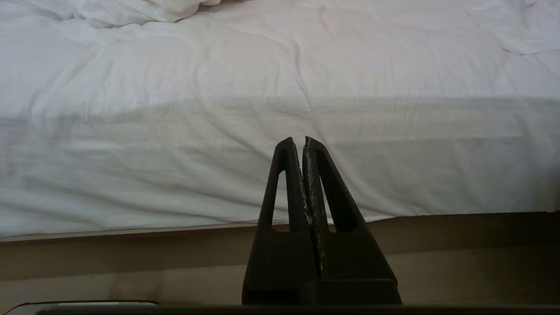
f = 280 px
Judge whether the point at (177,275) lies more than 40 centimetres away from the camera.
Options: No | Yes
Yes
Could you check if the point at (424,123) is closer to the camera than 56 centimetres?
Options: Yes | No
Yes
Where along the depth axis is the point at (171,266), counting from the camera?
Options: 128.0 centimetres | 76.2 centimetres | 45.4 centimetres
76.2 centimetres
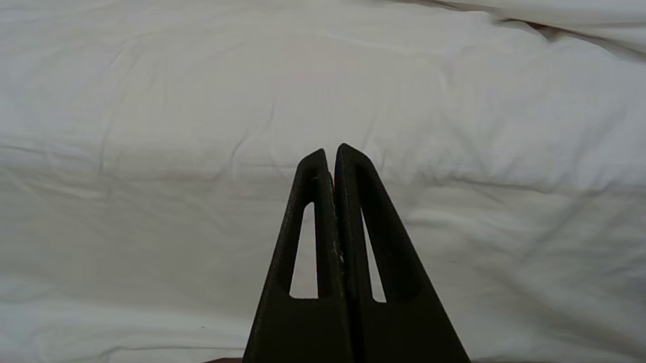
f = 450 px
Judge whether the point at (92,66) lies more than 89 centimetres away from the camera.
Options: Yes | No
No
Could you check if the point at (391,28) is closer to the camera than 86 centimetres?
Options: Yes | No
Yes
Where along the depth axis is the point at (450,251), counting from the camera?
Options: 83.5 centimetres | 19.8 centimetres | 9.7 centimetres | 40.7 centimetres
40.7 centimetres
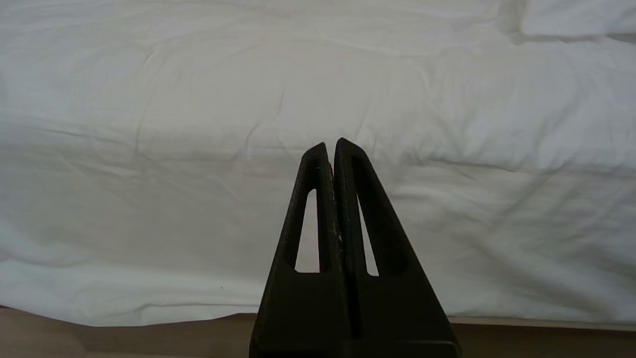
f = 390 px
Judge whether the point at (119,70) lies more than 60 centimetres away from the camera.
Options: Yes | No
No
Could you check if the point at (146,187) is closer to the camera than 70 centimetres?
Options: No | Yes
Yes
Where along the depth axis is the point at (550,221), counting from the camera?
Options: 4.8 centimetres | 20.3 centimetres | 9.9 centimetres | 41.7 centimetres
41.7 centimetres
